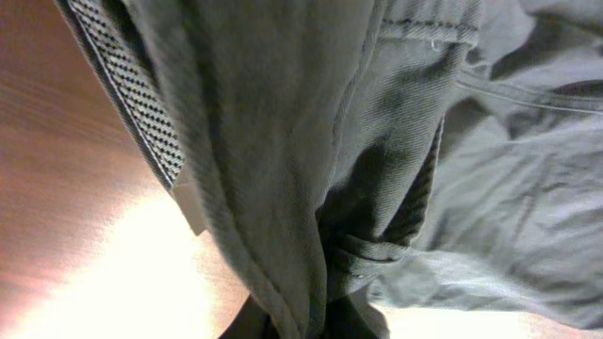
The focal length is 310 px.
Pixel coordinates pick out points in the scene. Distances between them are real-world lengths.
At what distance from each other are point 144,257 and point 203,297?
0.083 meters

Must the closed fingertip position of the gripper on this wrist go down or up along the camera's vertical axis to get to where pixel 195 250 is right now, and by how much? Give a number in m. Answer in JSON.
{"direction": "down", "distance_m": 0.056}

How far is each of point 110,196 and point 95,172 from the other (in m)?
0.029

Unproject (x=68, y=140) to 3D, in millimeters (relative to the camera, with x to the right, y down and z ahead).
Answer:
(-236, -30, 305)

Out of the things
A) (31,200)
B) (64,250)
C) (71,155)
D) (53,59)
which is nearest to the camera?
(53,59)

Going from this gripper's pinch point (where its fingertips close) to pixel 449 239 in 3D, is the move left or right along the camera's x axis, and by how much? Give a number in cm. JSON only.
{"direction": "right", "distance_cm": 14.1}

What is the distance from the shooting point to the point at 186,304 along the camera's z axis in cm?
37.3

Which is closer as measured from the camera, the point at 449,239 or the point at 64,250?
the point at 449,239

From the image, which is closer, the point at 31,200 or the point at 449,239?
the point at 449,239

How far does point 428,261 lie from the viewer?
0.295m

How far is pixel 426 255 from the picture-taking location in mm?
293

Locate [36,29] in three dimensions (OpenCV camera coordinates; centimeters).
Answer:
(-23.4, -12.4, 26.7)

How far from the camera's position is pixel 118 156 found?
306mm

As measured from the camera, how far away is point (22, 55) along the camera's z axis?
27.6 cm

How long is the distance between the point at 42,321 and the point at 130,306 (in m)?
0.138

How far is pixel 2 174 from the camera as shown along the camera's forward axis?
1.071ft

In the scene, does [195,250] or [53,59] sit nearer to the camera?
[53,59]

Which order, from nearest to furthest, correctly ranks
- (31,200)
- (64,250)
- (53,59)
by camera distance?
1. (53,59)
2. (31,200)
3. (64,250)

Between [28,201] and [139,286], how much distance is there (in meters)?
0.154

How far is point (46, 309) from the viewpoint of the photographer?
399mm

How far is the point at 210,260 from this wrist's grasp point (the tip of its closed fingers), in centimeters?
27.7

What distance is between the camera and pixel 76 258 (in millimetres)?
362

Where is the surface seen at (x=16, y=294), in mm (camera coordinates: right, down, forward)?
(-371, 160, 393)

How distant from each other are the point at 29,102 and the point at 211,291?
0.886ft

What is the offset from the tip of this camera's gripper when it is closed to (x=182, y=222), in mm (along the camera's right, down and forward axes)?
(-129, 22, 233)

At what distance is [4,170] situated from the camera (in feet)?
1.065

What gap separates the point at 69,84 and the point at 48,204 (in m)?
0.145
